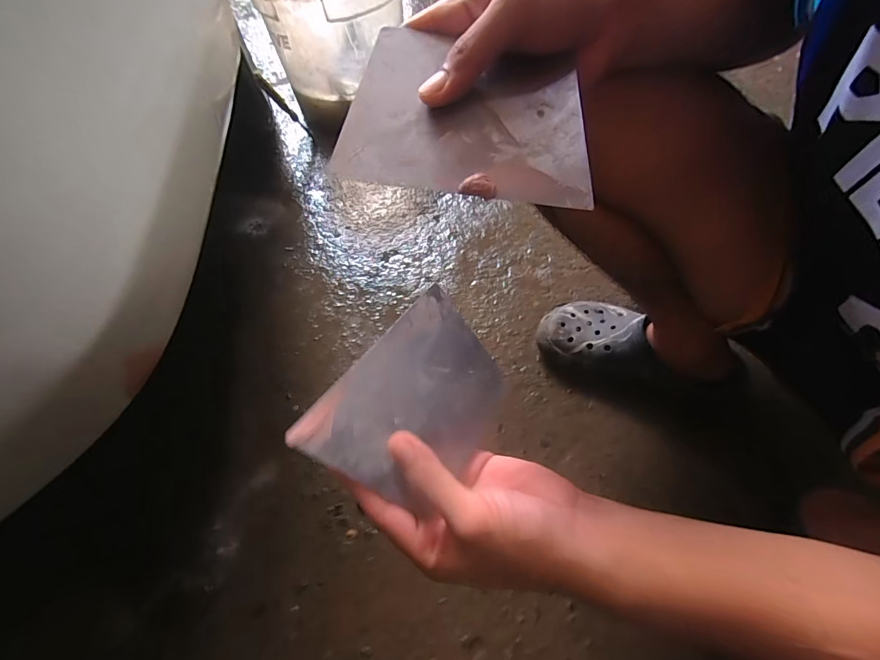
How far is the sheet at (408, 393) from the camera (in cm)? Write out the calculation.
Edges: (445, 292), (289, 447)
True size ≈ 14.6 cm
Size in the image = √((445 − 289)² + (447 − 292)²) = 220 px
Focal length ≈ 390 px
Depth = focal length × true size ÷ size in the image = 390 × 14.6 ÷ 220 = 25.9 cm
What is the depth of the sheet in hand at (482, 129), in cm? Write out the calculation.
Edges: (330, 160), (594, 194)
True size ≈ 15.2 cm
Size in the image = √((594 − 330)² + (194 − 160)²) = 266 px
Depth = focal length × true size ÷ size in the image = 390 × 15.2 ÷ 266 = 22.3 cm
